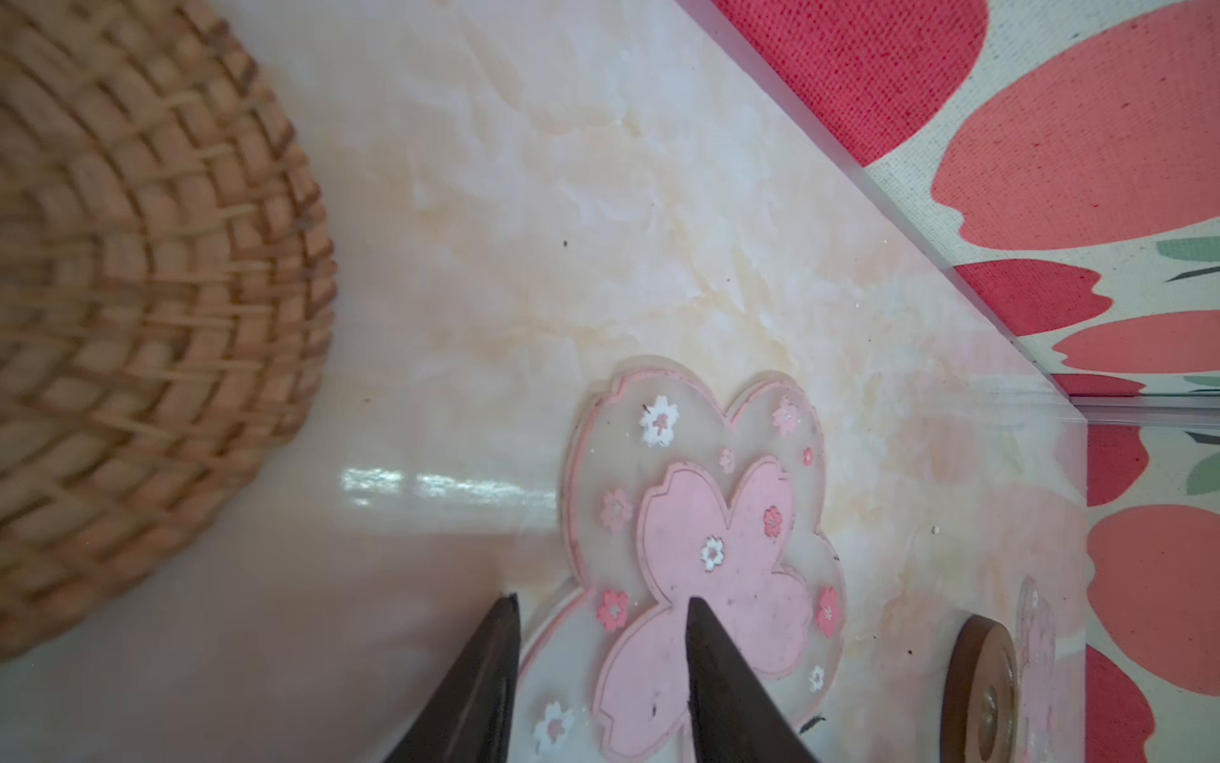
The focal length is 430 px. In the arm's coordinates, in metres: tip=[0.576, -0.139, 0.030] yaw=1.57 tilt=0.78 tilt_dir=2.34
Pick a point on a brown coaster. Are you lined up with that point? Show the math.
Brown coaster: pixel (980, 685)
Spot straight below the gripper: (568, 591)
Gap right in the picture ≈ 0.279 m
Gap up in the picture ≈ -0.118 m
Picture right, in the arm's axes = (cos(yaw), sin(yaw)) = (cos(1.57), sin(1.57)) = (0.001, 1.000)
Picture up, in the arm's axes = (-sin(yaw), cos(yaw)) = (-1.000, 0.001)
Move = gap right · picture right + gap up · picture up = 0.279 · (0.001, 1.000) + (-0.118) · (-1.000, 0.001) = (0.118, 0.279) m
Target = tip + move = (0.576, -0.139) + (0.118, 0.279) = (0.694, 0.140) m
Length of the move = √(0.118² + 0.279²) = 0.303 m
Lined up (within 0.02 m)? 0.303 ≥ 0.02, so no
